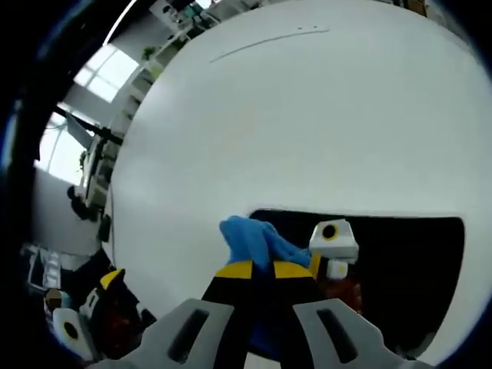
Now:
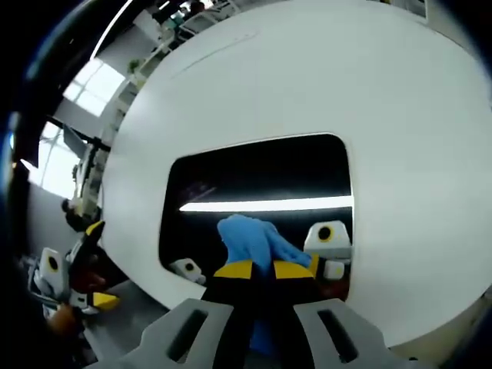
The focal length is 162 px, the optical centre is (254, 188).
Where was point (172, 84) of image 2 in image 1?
[209, 73]
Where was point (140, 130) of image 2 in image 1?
[163, 129]
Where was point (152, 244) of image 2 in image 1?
hidden
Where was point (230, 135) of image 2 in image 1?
[352, 190]
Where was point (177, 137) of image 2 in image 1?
[241, 162]
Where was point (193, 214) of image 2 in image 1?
hidden
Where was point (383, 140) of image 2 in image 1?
out of view
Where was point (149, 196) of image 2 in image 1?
[195, 245]
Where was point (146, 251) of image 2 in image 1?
hidden
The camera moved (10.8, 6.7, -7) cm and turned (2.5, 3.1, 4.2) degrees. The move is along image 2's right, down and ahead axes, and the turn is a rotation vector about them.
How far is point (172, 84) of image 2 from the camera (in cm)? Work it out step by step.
In image 1: (209, 73)
Lens distortion: too large to triangulate
Estimated depth ≈ 36.4 cm
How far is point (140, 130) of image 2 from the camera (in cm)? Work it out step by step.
In image 1: (163, 129)
Lens distortion: too large to triangulate
Estimated depth ≈ 36.3 cm
